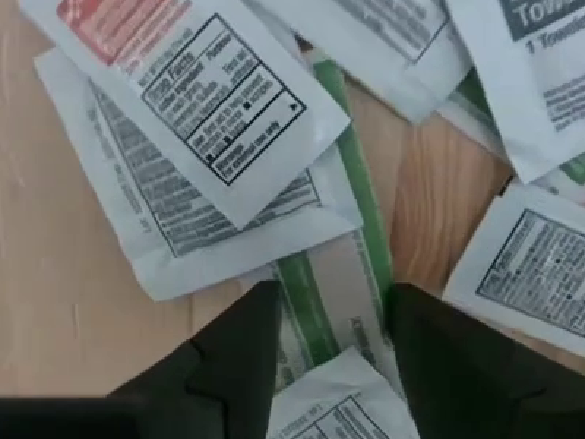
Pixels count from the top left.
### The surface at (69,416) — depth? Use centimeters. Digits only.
3.5

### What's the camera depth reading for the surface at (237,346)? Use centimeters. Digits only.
7.4

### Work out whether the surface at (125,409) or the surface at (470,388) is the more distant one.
surface at (470,388)

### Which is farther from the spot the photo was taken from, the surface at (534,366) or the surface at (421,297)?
surface at (421,297)

